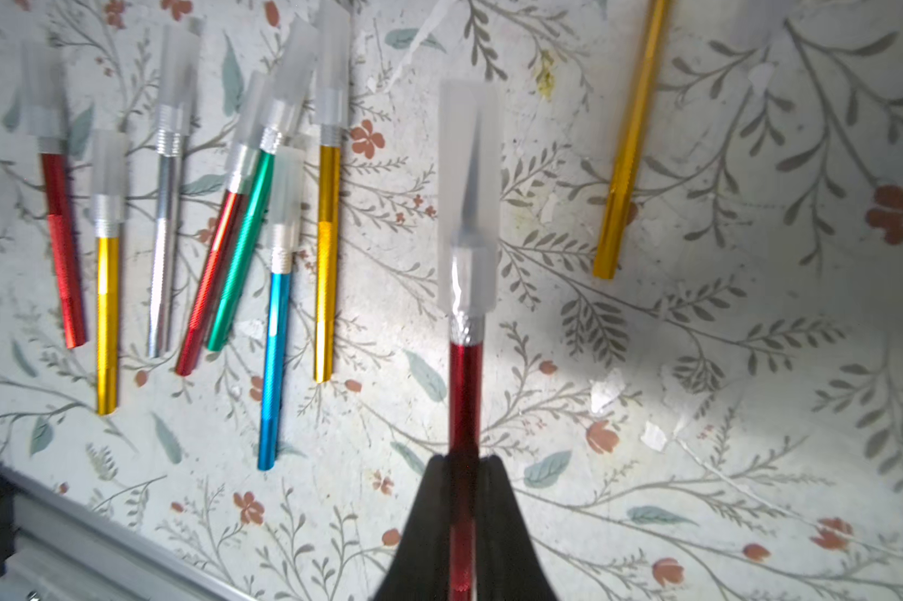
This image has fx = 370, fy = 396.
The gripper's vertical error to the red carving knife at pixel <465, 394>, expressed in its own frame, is 2.8 cm up.
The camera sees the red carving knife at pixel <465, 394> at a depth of 8.1 cm.
